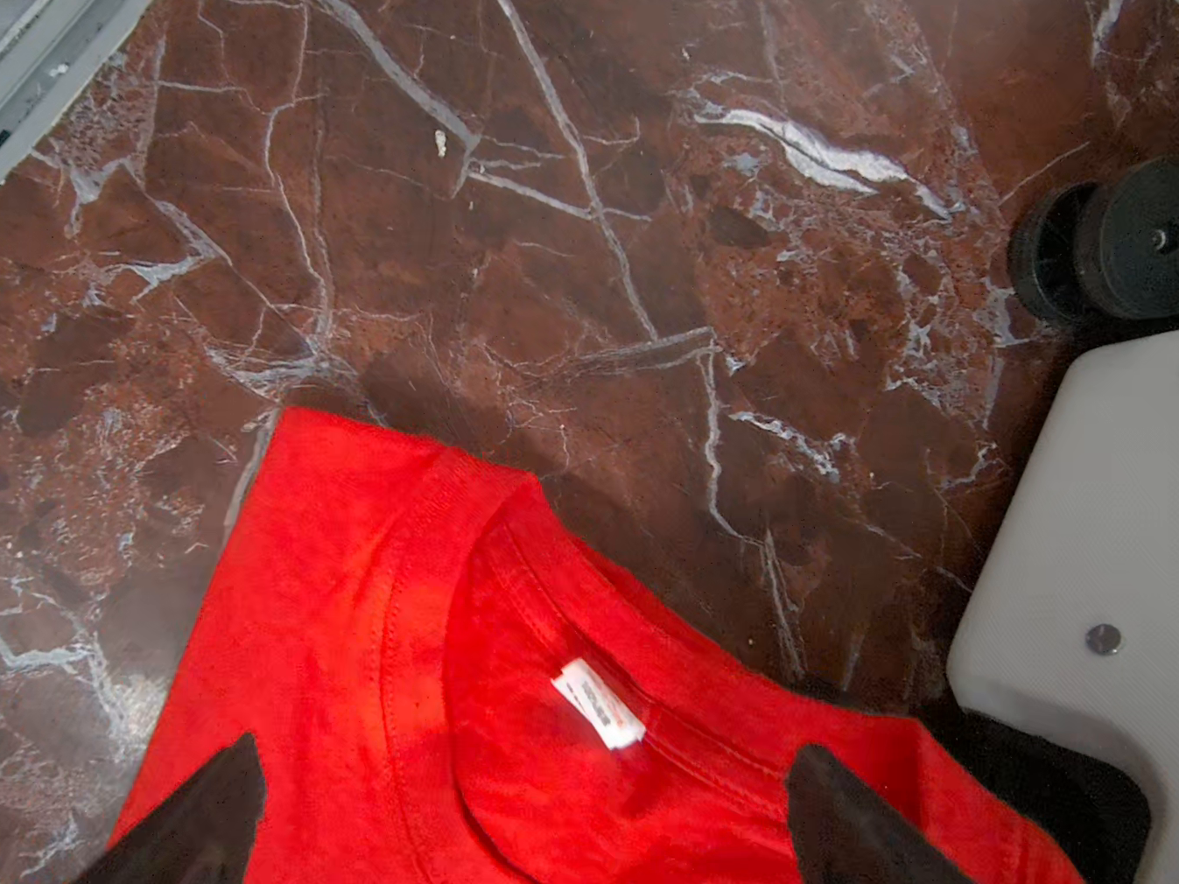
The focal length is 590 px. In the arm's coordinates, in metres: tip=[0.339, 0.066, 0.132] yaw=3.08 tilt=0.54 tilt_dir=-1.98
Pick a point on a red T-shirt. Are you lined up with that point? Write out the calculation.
Red T-shirt: at (463, 838)
Going straight down, the gripper lands at: (453, 625)
Error right in the picture ≈ 0.003 m
Error up in the picture ≈ -0.061 m
Picture right, in the arm's axes = (cos(yaw), sin(yaw)) = (cos(3.08), sin(3.08)) = (-0.998, 0.062)
Picture up, in the arm's axes = (-sin(yaw), cos(yaw)) = (-0.062, -0.998)
Move = error right * picture right + error up * picture up = 0.003 * (-0.998, 0.062) + (-0.061) * (-0.062, -0.998) = (0.001, 0.061) m
Target = tip + move = (0.339, 0.066) + (0.001, 0.061) = (0.340, 0.127) m
Distance to move = sqrt(0.001^2 + 0.061^2) = 0.061 m
Lined up (within 0.02 m)? 0.061 >= 0.02, so no
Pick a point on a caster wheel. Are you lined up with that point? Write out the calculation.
Caster wheel: at (1157, 221)
Going straight down, the gripper lands at: (453, 625)
Error right in the picture ≈ 0.270 m
Error up in the picture ≈ 0.136 m
Picture right, in the arm's axes = (cos(yaw), sin(yaw)) = (cos(3.08), sin(3.08)) = (-0.998, 0.062)
Picture up, in the arm's axes = (-sin(yaw), cos(yaw)) = (-0.062, -0.998)
Move = error right * picture right + error up * picture up = 0.270 * (-0.998, 0.062) + 0.136 * (-0.062, -0.998) = (-0.278, -0.119) m
Target = tip + move = (0.339, 0.066) + (-0.278, -0.119) = (0.061, -0.053) m
Distance to move = sqrt((-0.278)^2 + (-0.119)^2) = 0.302 m
Lined up (within 0.02 m)? 0.302 >= 0.02, so no
